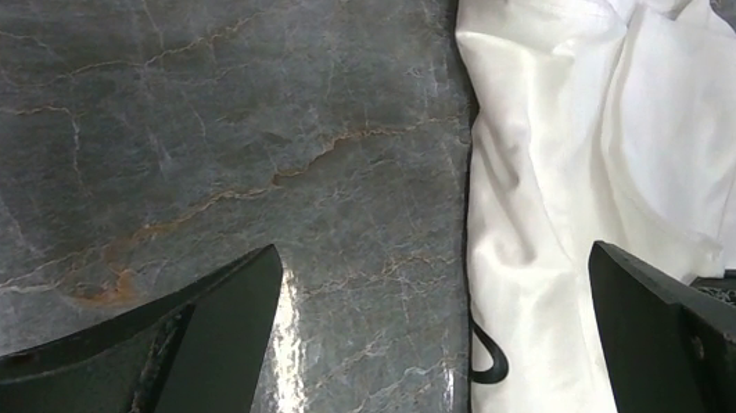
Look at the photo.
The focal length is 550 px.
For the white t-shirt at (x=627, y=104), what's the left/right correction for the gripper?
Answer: 11.3 cm right
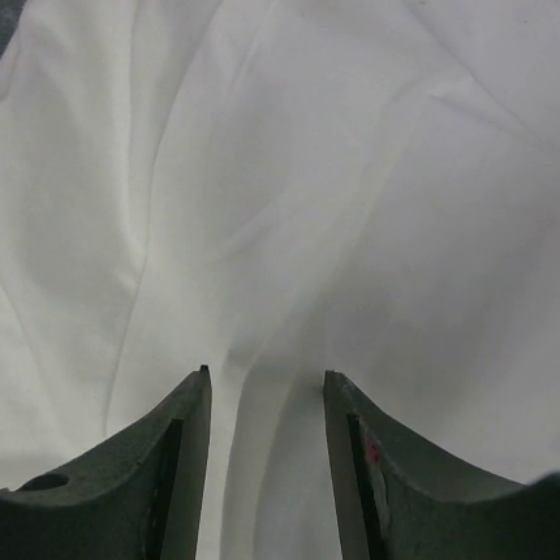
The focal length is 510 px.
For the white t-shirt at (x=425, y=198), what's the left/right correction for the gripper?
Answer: 4.6 cm right
